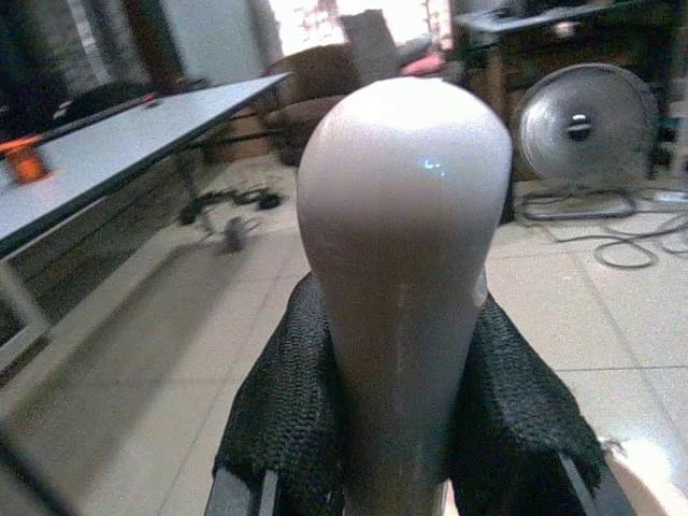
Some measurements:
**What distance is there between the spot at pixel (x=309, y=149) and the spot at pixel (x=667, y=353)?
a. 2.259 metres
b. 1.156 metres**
b

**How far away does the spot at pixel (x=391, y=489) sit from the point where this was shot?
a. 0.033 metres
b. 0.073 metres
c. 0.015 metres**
b

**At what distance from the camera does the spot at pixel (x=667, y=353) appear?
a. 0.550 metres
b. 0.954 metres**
b

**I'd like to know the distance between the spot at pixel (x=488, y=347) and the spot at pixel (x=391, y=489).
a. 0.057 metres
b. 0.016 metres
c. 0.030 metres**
c

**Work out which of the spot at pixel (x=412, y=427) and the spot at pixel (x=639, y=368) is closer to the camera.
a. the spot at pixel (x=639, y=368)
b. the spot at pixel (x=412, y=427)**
b

